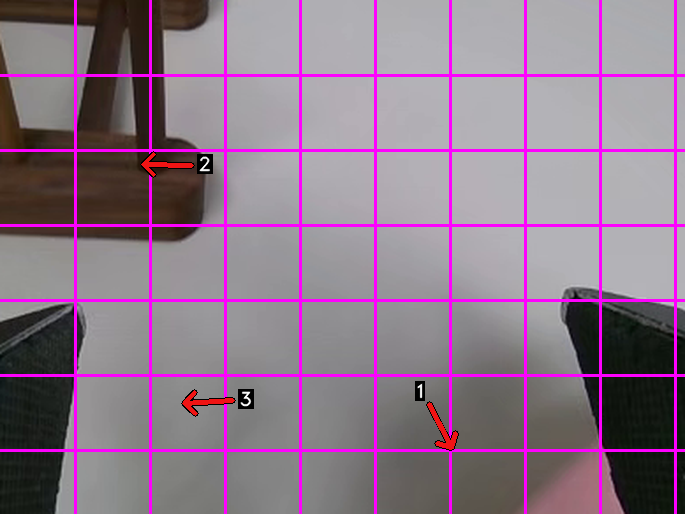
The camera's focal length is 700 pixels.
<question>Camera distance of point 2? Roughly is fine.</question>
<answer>18 centimetres</answer>
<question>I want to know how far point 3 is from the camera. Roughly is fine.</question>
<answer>16 centimetres</answer>
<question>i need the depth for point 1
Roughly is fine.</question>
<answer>17 centimetres</answer>
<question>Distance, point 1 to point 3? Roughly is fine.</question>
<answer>6 centimetres</answer>
